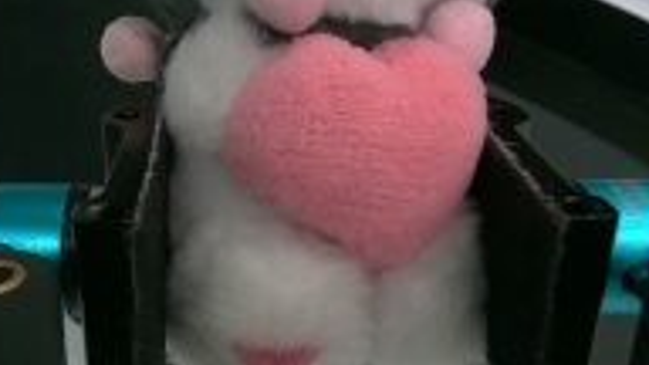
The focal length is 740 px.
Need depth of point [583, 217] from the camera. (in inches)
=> 3.0in
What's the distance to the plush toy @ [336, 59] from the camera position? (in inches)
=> 3.1in
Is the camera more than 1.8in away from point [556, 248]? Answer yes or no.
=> yes
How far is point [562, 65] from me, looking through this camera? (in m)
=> 0.240m
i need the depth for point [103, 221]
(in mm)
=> 73mm
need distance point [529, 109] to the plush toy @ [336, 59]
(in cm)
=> 16.8cm
